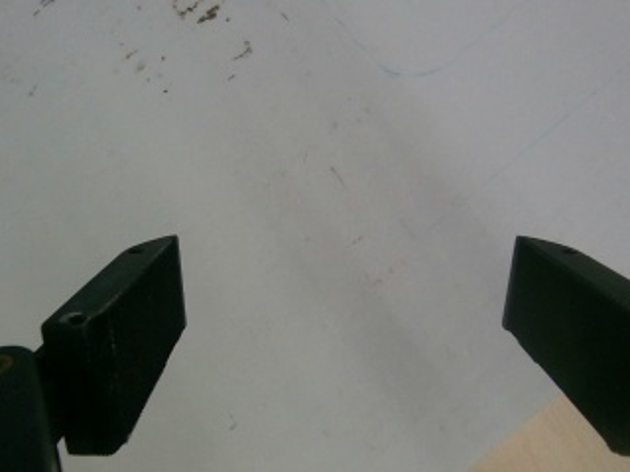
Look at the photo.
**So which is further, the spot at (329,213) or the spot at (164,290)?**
the spot at (329,213)

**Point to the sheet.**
(312,197)

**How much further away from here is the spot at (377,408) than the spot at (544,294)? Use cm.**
~15.6 cm

